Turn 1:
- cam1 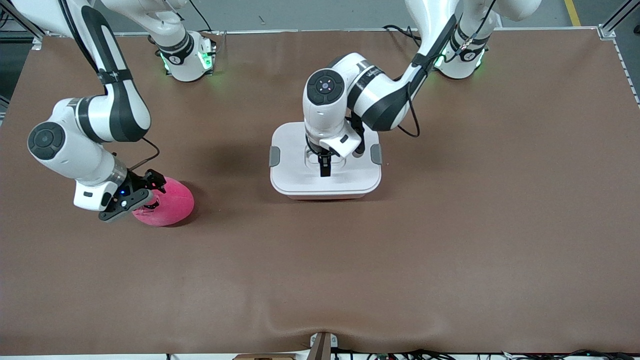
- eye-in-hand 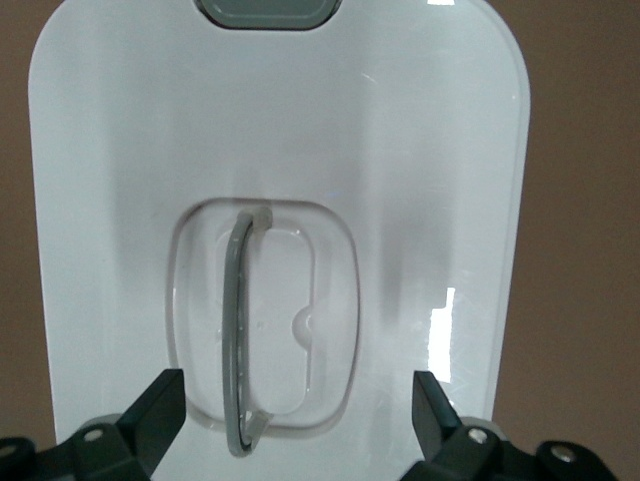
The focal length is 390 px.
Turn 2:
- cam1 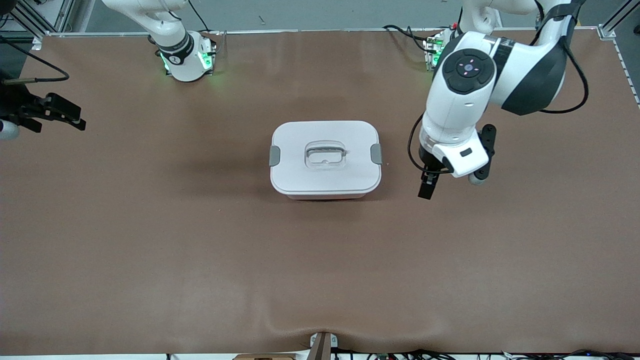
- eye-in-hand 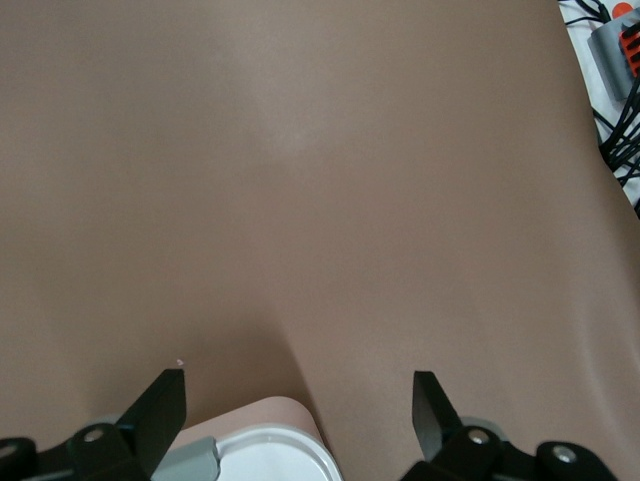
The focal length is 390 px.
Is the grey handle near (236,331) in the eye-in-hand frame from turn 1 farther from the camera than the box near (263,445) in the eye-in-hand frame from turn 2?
no
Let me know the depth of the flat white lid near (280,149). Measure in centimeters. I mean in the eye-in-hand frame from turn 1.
17.8
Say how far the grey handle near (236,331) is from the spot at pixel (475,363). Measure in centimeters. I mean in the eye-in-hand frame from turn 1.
11.7
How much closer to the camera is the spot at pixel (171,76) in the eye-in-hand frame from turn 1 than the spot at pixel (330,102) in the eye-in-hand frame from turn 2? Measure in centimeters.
29.7
